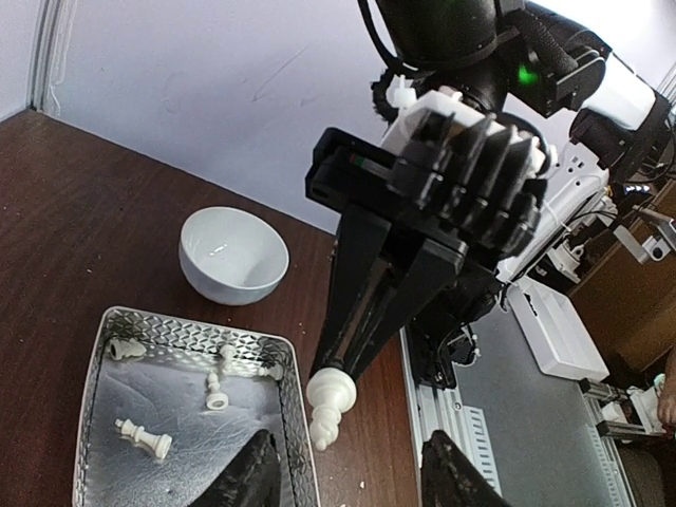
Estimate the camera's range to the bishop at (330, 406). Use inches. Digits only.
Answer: 5.0
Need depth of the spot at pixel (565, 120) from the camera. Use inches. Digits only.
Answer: 19.7
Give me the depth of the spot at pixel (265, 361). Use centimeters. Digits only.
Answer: 33.3
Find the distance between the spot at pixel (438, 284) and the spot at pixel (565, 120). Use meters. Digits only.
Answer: 0.556
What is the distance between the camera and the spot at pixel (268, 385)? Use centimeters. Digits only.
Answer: 32.3
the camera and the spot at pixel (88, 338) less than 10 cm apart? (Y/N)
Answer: N
